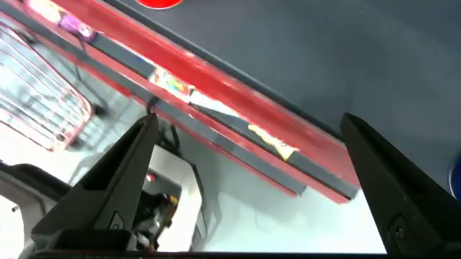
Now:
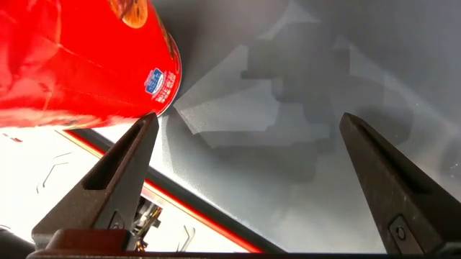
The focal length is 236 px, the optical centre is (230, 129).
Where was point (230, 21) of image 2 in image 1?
out of view
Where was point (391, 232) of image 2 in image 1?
on the gripper
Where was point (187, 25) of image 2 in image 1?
out of view
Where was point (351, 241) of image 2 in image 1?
[290, 61]
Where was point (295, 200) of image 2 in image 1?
[251, 37]
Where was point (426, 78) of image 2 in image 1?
out of view
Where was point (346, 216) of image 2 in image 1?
[285, 44]
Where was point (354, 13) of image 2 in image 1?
out of view
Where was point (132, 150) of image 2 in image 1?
on the gripper
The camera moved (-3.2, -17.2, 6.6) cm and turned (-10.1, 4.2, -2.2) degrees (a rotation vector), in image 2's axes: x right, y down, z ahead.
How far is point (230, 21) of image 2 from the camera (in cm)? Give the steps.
Match in image 1: out of view, so can't triangulate
Depth by eye: about 13.5 cm
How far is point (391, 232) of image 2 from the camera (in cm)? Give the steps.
Match in image 1: it moves with the camera, so can't triangulate
Depth by eye: about 8.3 cm
